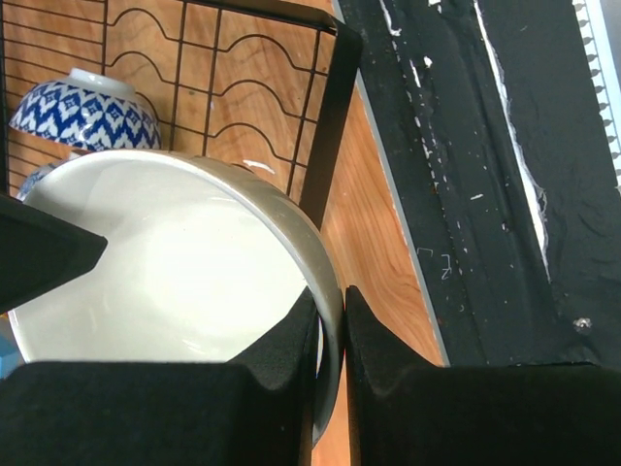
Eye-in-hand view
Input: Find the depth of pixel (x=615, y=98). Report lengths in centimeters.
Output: 25.4 centimeters
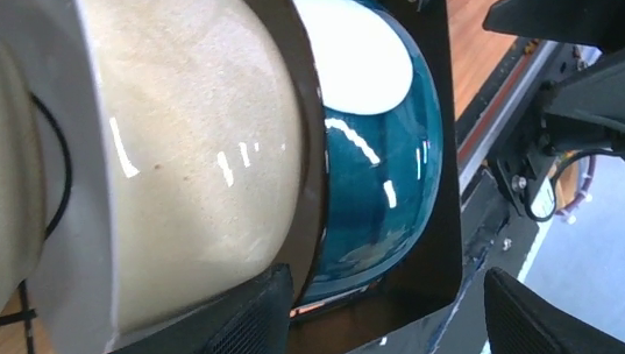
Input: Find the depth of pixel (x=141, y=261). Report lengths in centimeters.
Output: 9.7 centimeters
